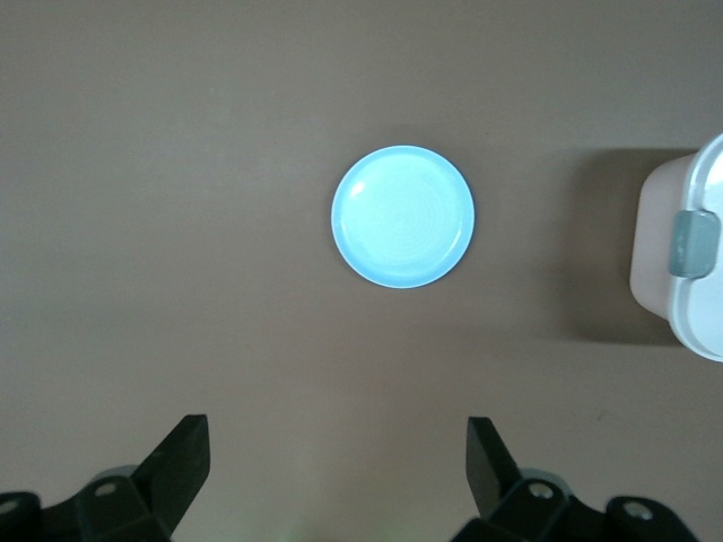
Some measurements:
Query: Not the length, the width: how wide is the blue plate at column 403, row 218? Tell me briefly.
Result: Maybe 18.8 cm.
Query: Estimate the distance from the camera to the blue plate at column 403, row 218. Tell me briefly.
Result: 58.7 cm or so.
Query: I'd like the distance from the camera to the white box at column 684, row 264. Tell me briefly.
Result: The depth is 42.6 cm.
